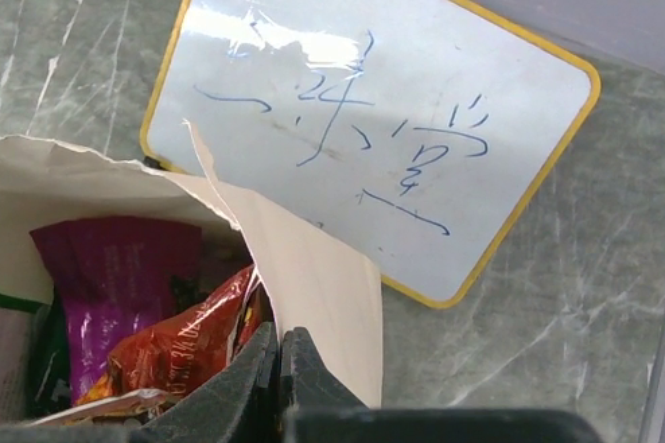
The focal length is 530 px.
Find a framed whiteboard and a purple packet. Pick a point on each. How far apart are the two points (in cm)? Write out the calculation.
Framed whiteboard: at (350, 92), depth: about 39.5 cm
Purple packet: at (113, 267), depth: about 29.8 cm
Difference in the image plane: about 19.3 cm
Depth difference = 39.5 - 29.8 = 9.7 cm
Straight-line distance = sqrt(difference in the image plane^2 + depth difference^2) = sqrt(19.3^2 + 9.7^2) = 21.6 cm
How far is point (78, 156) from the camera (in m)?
0.248
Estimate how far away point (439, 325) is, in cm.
46.3
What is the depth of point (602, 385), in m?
0.458
